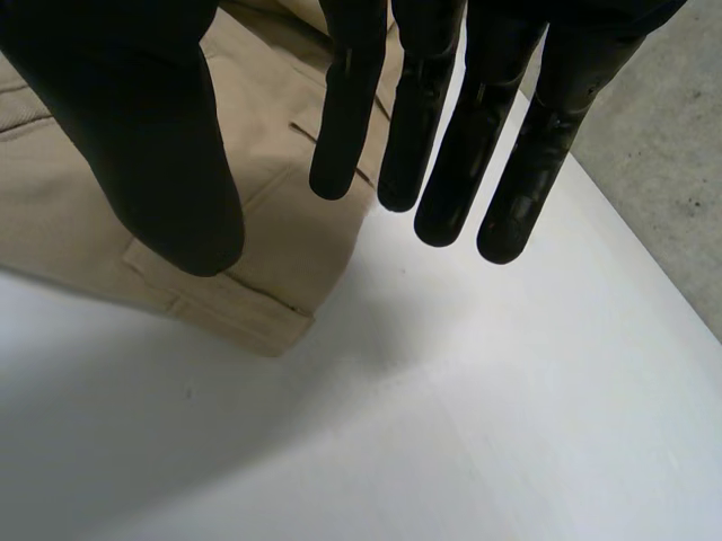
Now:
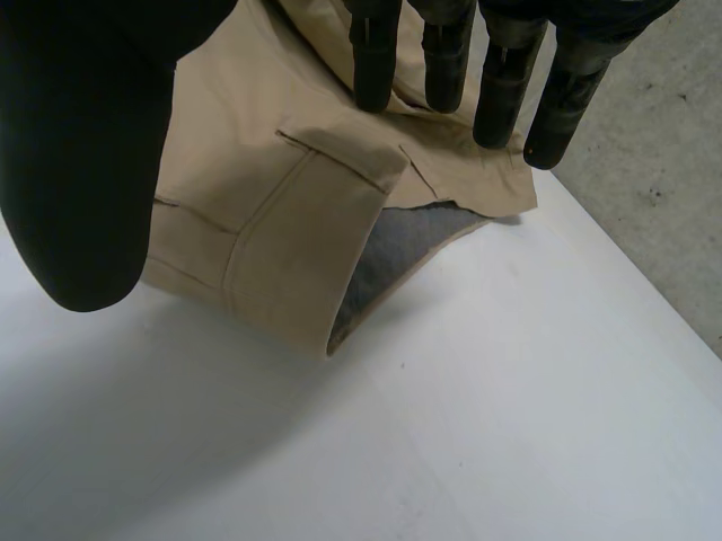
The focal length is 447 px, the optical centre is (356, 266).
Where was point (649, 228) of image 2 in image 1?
[684, 238]
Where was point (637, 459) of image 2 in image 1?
[633, 423]
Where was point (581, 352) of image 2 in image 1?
[590, 321]
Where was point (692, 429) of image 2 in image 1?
[701, 423]
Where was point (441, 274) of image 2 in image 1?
hidden
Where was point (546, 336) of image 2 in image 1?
[555, 297]
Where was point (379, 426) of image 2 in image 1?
[374, 307]
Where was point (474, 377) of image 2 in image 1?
[473, 302]
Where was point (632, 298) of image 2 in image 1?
[656, 298]
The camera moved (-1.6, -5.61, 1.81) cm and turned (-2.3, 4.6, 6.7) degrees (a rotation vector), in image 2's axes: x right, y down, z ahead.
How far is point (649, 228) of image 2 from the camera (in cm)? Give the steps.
In image 1: (684, 238)
Lens distortion: small
With the camera's turn undone = (684, 238) rotated by (2.3, -4.6, -6.7) degrees = (627, 188)
Disparity in y = 188 − 228 = -40 px
Pixels from centre = 188 − 266 = -78 px
Depth = (focal length × move down − pixels from centre × move ahead) ÷ disparity = (447 × (-5.61) − (-78) × 1.81) ÷ (-40) = (-2507.67 − (-141.18)) ÷ (-40) = -2366.49 ÷ (-40) = 59.2 cm
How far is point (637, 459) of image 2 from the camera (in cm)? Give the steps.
In image 1: (633, 423)
Lens distortion: small
With the camera's turn undone = (633, 423) rotated by (2.3, -4.6, -6.7) degrees = (597, 367)
Disparity in y = 367 − 459 = -92 px
Pixels from centre = 367 − 266 = 101 px
Depth = (focal length × move down − pixels from centre × move ahead) ÷ disparity = (447 × (-5.61) − 101 × 1.81) ÷ (-92) = (-2507.67 − 182.81) ÷ (-92) = -2690.48 ÷ (-92) = 29.2 cm
